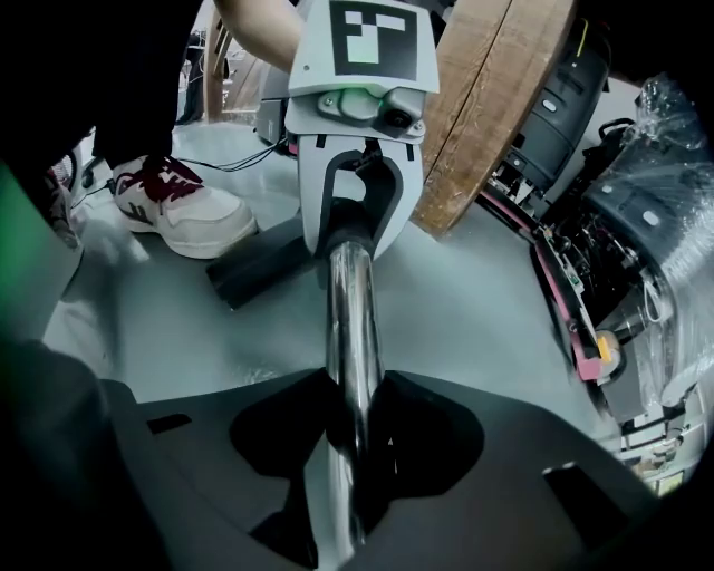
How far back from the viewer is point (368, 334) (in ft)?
0.318

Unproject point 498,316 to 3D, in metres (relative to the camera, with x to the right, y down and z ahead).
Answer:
(0.234, 0.048, 0.233)

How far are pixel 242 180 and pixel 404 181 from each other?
35.3cm

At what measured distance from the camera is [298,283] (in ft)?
0.580

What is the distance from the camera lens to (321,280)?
0.186 meters

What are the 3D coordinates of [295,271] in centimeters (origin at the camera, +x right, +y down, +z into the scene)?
(-7.0, -1.7, 18.0)

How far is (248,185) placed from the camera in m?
0.271

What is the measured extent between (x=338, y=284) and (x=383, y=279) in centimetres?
11.1

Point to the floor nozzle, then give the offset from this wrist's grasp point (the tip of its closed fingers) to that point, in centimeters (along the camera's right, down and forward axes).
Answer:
(251, 271), offset (-9.0, -6.7, 3.1)

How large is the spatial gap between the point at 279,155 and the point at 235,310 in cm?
48.8

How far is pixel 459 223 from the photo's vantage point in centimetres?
38.6

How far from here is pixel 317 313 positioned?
164 millimetres

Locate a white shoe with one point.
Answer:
[180,206]

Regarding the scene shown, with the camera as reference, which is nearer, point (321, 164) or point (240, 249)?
point (321, 164)

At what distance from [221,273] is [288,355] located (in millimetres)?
94

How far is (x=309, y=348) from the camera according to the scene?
0.470 feet

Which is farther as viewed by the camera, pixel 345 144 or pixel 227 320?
pixel 227 320

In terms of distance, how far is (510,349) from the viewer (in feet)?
0.657

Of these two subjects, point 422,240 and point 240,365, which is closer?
point 240,365
